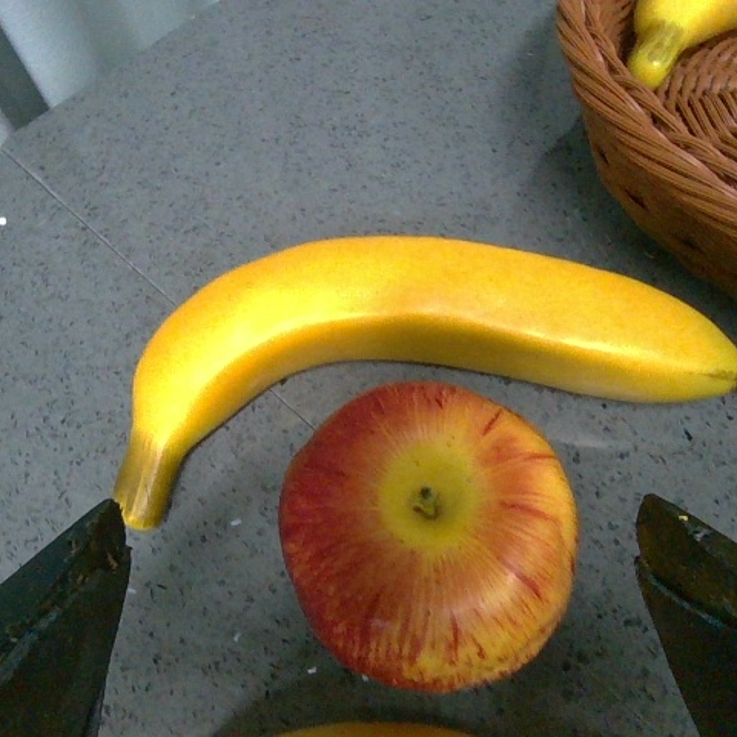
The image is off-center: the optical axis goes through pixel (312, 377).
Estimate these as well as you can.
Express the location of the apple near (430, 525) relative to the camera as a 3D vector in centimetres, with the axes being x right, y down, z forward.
2.4, 3.0, 12.5

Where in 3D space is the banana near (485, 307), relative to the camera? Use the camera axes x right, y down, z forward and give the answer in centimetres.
5.2, -2.1, 18.4

